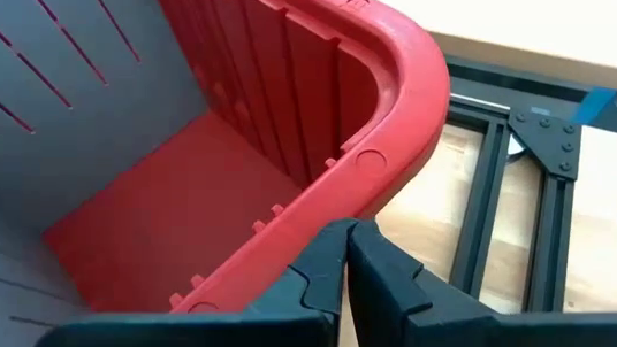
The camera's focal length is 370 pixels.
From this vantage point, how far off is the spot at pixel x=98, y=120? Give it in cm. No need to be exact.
It's 31 centimeters away.
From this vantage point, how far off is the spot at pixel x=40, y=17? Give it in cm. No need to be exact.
It's 24 centimeters away.
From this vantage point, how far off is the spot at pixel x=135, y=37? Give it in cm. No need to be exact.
It's 29 centimeters away.
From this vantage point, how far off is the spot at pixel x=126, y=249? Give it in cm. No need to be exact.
It's 31 centimeters away.
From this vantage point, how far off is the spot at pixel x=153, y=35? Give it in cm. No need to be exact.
It's 30 centimeters away.
